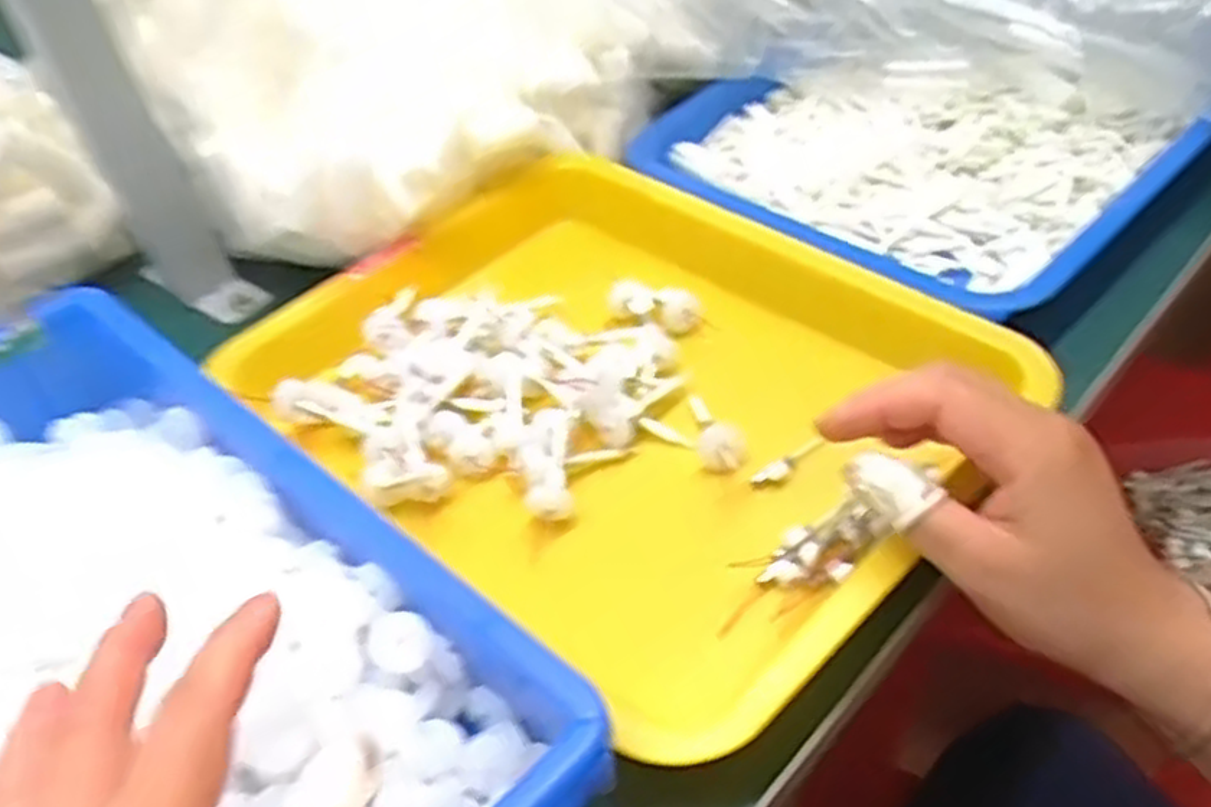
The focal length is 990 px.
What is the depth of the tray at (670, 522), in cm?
47.2
